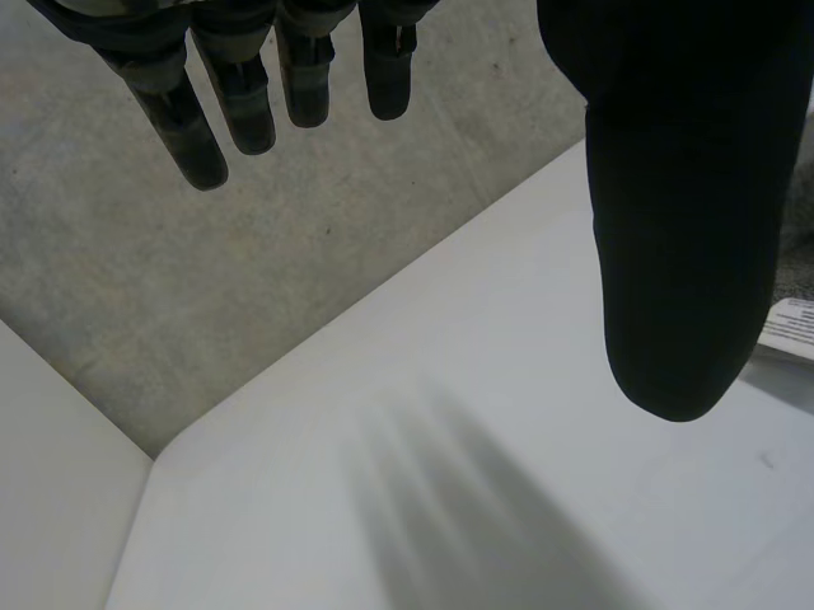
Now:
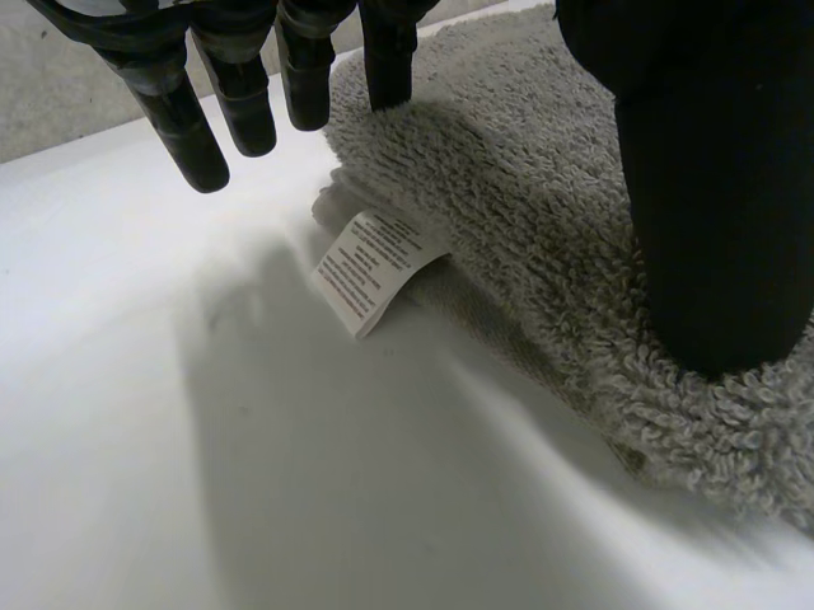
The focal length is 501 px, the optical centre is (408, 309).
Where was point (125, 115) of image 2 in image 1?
[386, 273]
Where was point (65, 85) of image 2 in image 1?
[344, 264]
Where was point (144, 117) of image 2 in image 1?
[403, 271]
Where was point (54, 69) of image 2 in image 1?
[336, 255]
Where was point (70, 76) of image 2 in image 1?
[346, 256]
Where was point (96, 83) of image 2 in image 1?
[363, 255]
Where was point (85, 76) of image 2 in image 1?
[356, 253]
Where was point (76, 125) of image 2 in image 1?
[353, 292]
